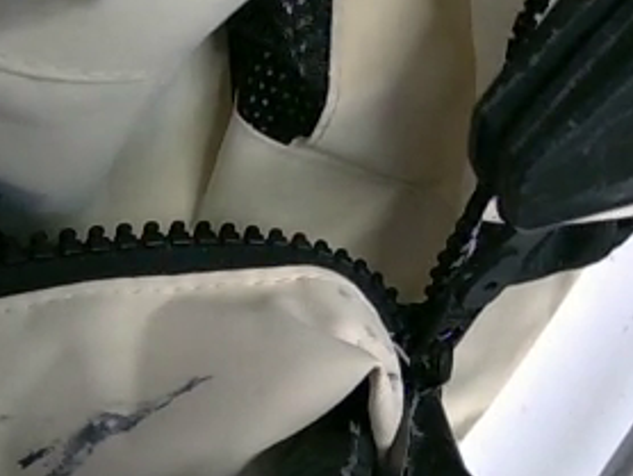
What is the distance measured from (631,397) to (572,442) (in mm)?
42

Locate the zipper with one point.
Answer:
(153,240)

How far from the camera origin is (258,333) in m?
0.12

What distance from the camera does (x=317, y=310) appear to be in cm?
12.3

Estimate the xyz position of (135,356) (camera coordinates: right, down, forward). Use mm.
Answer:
(-25, 17, 128)

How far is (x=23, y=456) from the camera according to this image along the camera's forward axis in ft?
0.44

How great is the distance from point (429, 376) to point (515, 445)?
17.3cm

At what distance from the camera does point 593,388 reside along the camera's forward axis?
0.33m

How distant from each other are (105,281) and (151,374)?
0.050 ft

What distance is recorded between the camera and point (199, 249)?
123 millimetres

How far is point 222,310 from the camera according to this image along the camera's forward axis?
124 millimetres

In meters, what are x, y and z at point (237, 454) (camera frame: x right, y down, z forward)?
(-0.011, 0.030, 0.125)

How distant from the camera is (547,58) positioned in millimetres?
101

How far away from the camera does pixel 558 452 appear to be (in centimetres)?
31.1
